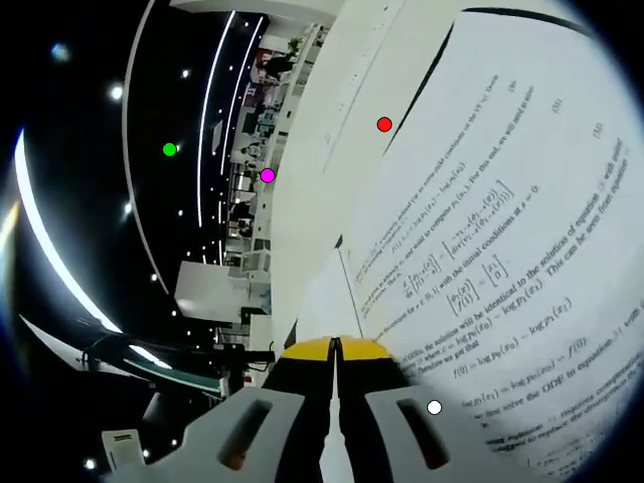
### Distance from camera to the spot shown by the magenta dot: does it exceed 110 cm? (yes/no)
Yes.

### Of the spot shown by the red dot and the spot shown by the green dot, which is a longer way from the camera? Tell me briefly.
That would be the spot shown by the green dot.

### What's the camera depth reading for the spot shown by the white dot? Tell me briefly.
4.6 cm or so.

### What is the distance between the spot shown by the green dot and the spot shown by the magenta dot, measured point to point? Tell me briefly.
Best guess: 252.0 cm.

